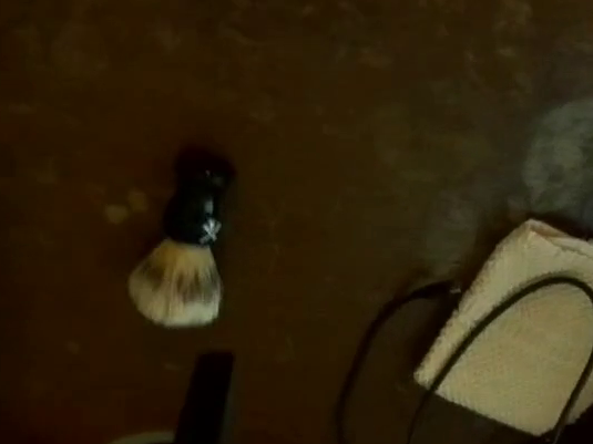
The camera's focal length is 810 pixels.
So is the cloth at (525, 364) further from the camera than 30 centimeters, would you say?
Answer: yes
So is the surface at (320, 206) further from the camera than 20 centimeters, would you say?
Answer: yes
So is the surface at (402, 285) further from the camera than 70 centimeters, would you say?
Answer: no
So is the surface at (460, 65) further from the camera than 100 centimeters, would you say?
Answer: no
